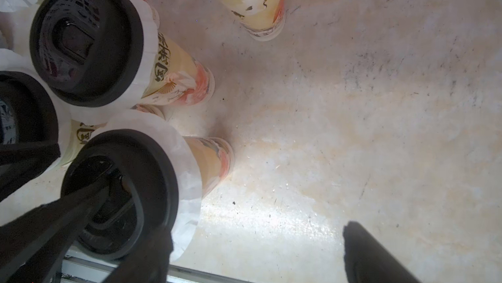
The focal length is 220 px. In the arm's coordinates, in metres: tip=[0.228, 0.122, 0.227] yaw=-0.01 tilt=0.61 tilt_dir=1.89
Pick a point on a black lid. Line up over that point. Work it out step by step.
Black lid: at (86, 29)
Where the gripper would land: (291, 174)
Error right in the picture: about -0.129 m
Error up in the picture: about 0.115 m
Picture right, in the arm's axes = (cos(yaw), sin(yaw)) = (cos(-0.01), sin(-0.01)) = (1.000, -0.010)
Picture up, in the arm's axes = (-sin(yaw), cos(yaw)) = (0.010, 1.000)
Move = error right * picture right + error up * picture up = -0.129 * (1.000, -0.010) + 0.115 * (0.010, 1.000) = (-0.128, 0.116) m
Goal = tip + move = (0.228, 0.122) + (-0.128, 0.116) = (0.100, 0.238) m
Length of the move = sqrt((-0.128)^2 + 0.116^2) = 0.173 m
Already lined up (within 0.02 m)? 0.173 >= 0.02, so no
